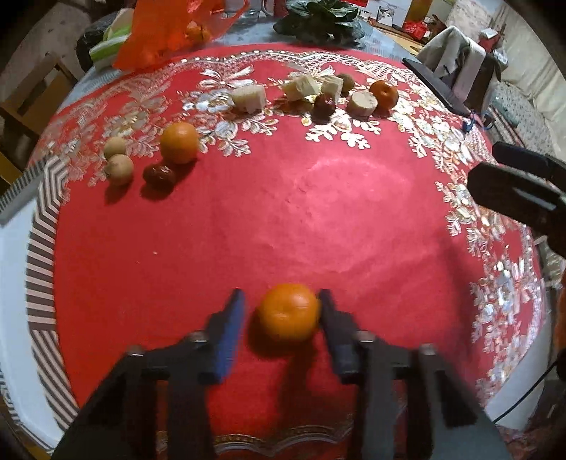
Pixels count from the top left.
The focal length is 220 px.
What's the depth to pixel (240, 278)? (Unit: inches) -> About 5.2in
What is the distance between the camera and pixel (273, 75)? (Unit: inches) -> About 8.1in
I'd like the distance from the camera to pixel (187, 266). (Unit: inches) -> About 5.2in
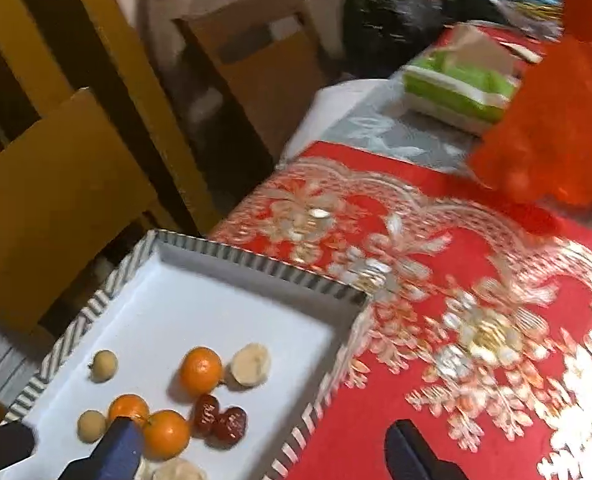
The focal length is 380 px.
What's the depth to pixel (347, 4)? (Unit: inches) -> About 32.1in
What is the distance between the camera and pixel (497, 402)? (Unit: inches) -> About 8.5in
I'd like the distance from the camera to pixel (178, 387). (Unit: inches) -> About 10.6in
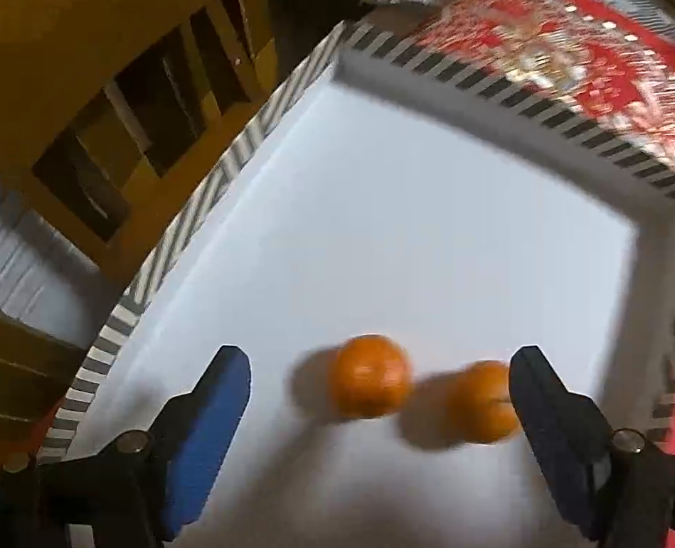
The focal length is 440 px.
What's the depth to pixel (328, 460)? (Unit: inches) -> About 6.8in
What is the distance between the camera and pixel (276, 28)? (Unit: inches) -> About 29.8in
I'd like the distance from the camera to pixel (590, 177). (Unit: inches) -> About 8.1in
